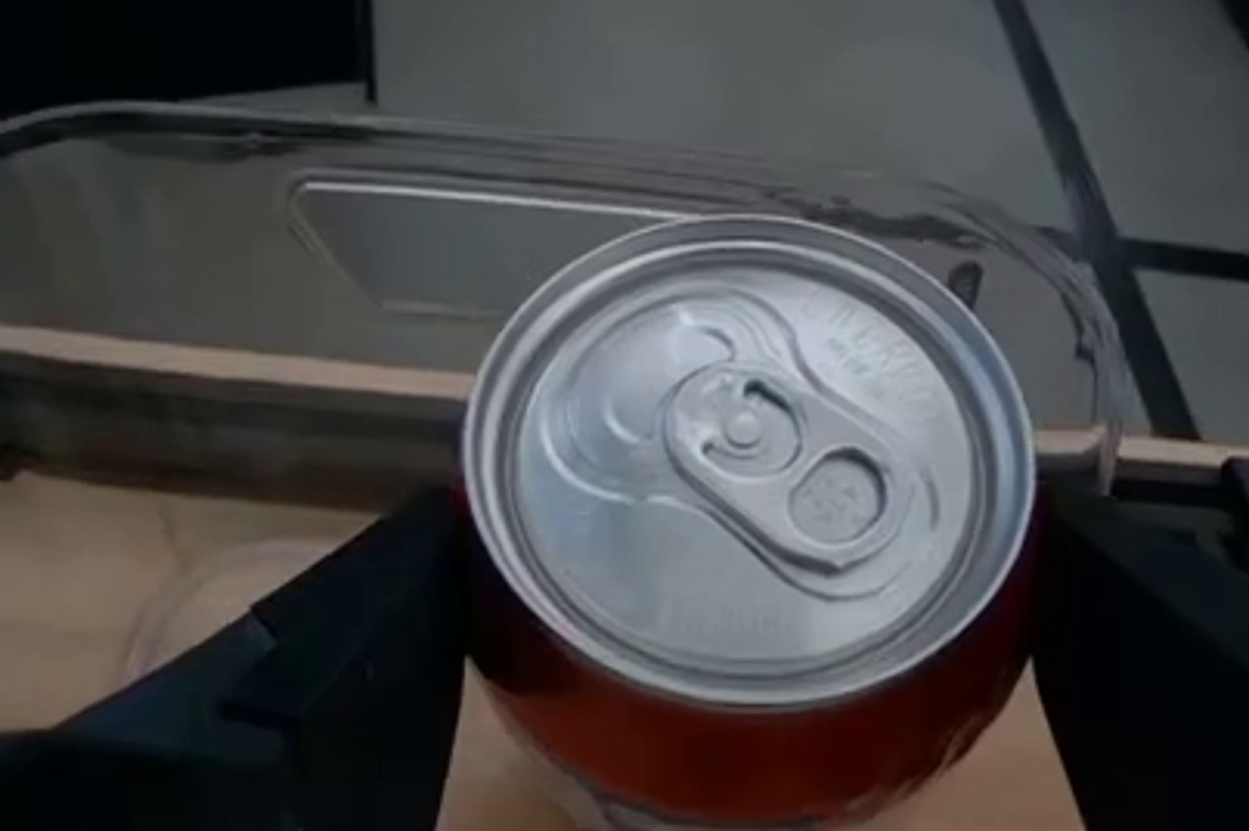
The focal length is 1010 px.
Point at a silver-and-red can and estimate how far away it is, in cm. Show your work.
Pixel: (745, 451)
Endpoints: (750, 218), (750, 826)
Apparent size = 826 − 218 = 608 px
True size ≈ 5.8 cm
Depth = focal length × true size ÷ apparent size = 1010 × 5.8 ÷ 608 = 9.6 cm
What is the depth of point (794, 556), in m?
0.088
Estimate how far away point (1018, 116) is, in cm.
177.1
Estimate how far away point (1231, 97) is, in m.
1.905
